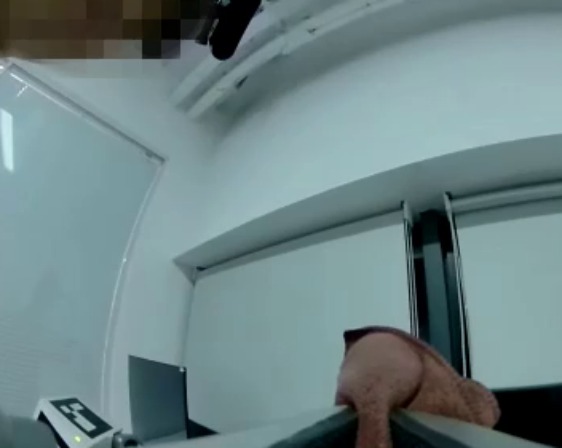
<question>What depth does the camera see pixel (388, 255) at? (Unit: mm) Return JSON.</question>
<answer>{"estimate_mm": 693}</answer>
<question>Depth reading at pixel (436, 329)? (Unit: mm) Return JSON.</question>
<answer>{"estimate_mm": 542}</answer>
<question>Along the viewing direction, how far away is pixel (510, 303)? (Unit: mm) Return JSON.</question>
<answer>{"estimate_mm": 405}</answer>
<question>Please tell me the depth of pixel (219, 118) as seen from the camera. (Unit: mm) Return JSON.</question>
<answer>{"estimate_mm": 2027}</answer>
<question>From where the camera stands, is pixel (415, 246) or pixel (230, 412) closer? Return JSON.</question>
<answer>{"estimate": "pixel (415, 246)"}</answer>
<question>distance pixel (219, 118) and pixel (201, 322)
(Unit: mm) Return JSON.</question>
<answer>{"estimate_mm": 1532}</answer>
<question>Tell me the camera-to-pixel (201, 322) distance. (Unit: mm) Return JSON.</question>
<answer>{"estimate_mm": 1258}</answer>
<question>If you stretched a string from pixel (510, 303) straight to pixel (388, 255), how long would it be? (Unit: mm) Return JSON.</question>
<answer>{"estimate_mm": 391}</answer>
